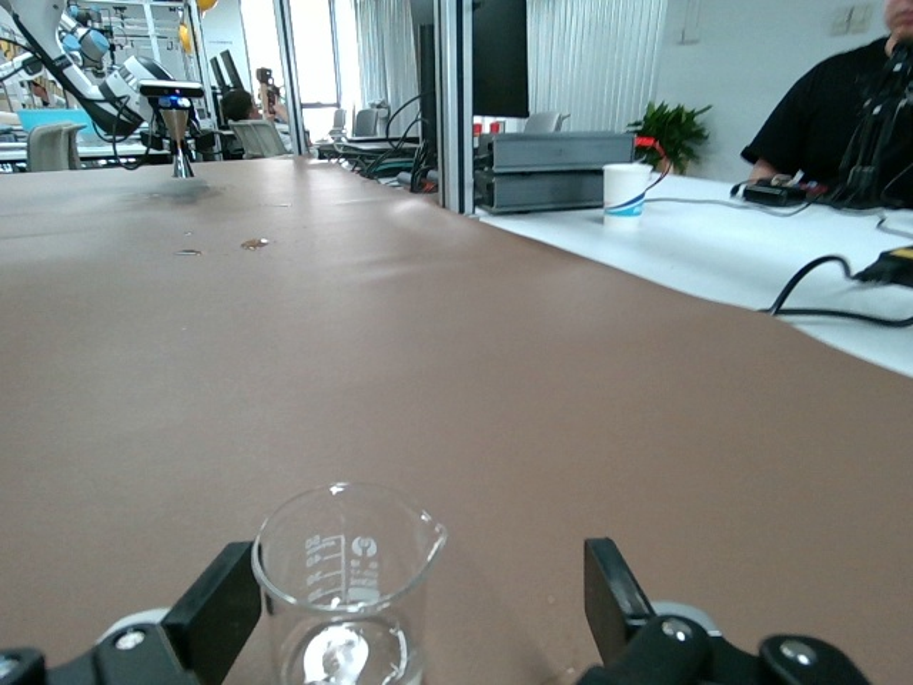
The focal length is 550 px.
Let me know the length of the cup at <625, 181>. In millimetres, please. 91
Could you tell me whether the cup at <625, 181> would fit into a gap 100 mm wide? Yes.
What depth does the camera see the cup at <625, 181> at (millimetres)? 788
